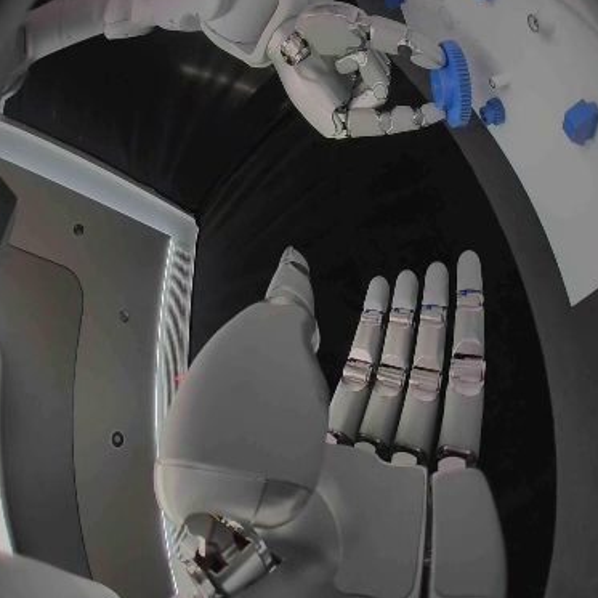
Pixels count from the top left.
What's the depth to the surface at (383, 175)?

0.65 m.

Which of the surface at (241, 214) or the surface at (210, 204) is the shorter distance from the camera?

The surface at (241, 214).

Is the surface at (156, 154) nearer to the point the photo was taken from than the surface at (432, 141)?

No.

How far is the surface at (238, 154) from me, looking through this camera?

1.47 m.

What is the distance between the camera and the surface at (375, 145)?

0.70 m.

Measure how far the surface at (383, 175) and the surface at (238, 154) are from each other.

1.22 m.

